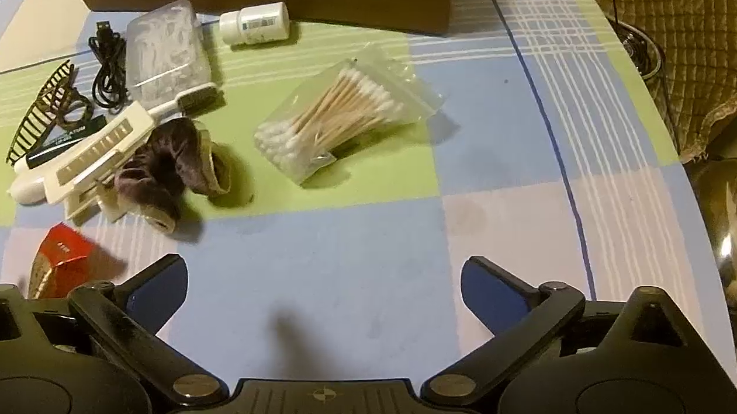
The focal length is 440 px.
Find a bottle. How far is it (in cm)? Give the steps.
Position in the image: (258, 24)
Opposite edges: (219, 29), (289, 19)
Size in pixels = √((289 - 219)² + (29 - 19)²) = 71 px
Real size ≈ 5.0 cm
Depth = focal length × real size / size in pixels = 440 × 5.0 / 71 = 31.0 cm
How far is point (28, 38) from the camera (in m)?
0.378
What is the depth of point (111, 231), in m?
0.247
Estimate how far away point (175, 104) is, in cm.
28.1
